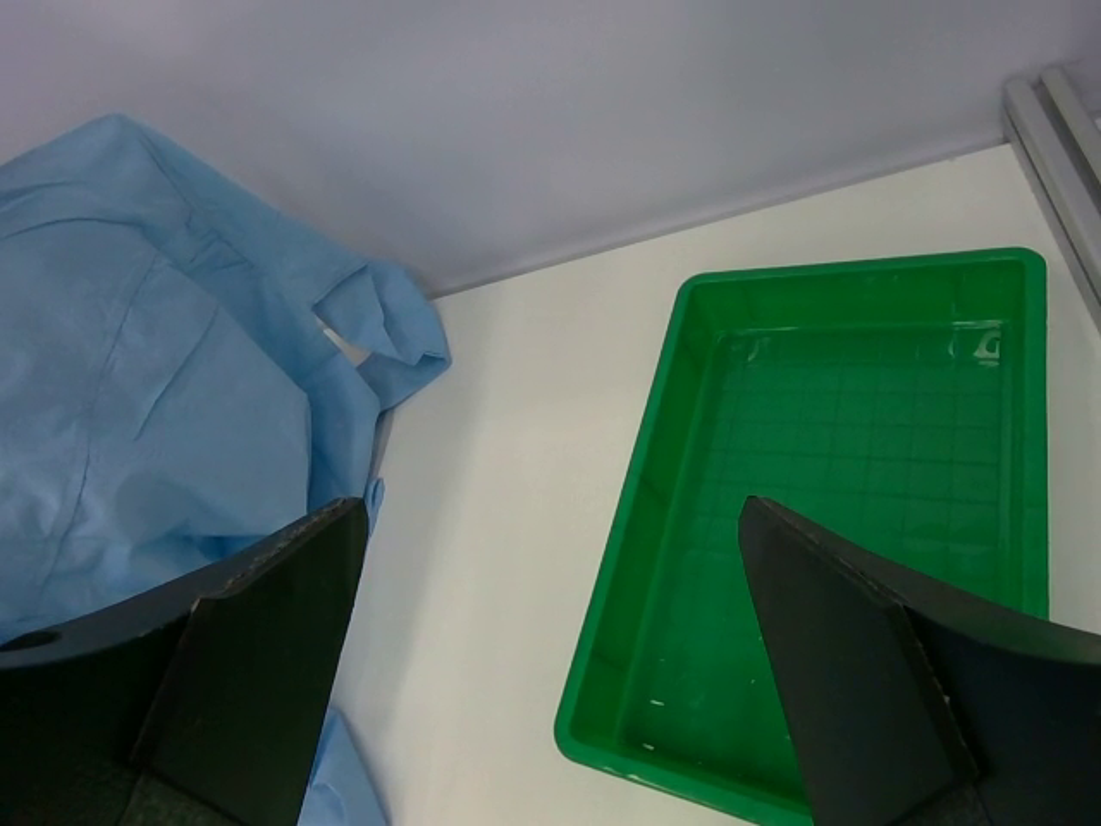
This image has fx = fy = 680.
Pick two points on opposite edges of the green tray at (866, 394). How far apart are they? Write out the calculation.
Actual size ≈ 24.6 cm
Opposite edges: (632, 462), (1047, 581)
Size in pixels = √((1047 - 632)² + (581 - 462)²) = 432 px
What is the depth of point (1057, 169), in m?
0.477
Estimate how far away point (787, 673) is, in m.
0.121
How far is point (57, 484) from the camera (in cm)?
40.3
